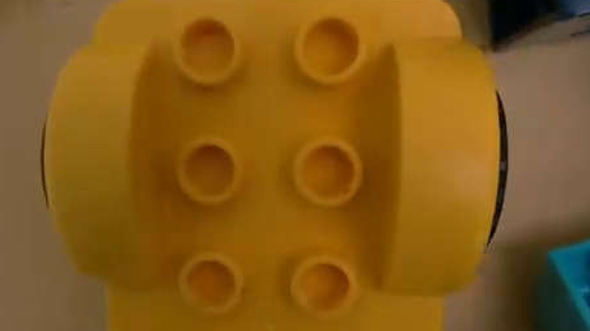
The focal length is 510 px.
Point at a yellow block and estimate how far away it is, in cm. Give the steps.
Position in the image: (274, 164)
Opposite edges: (83, 270), (474, 270)
Size in pixels = 474 − 83 = 391 px
Actual size ≈ 5.0 cm
Distance = focal length × actual size ÷ size in pixels = 510 × 5.0 ÷ 391 = 6.5 cm
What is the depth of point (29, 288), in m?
0.104
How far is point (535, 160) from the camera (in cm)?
8.9
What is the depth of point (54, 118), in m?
0.060
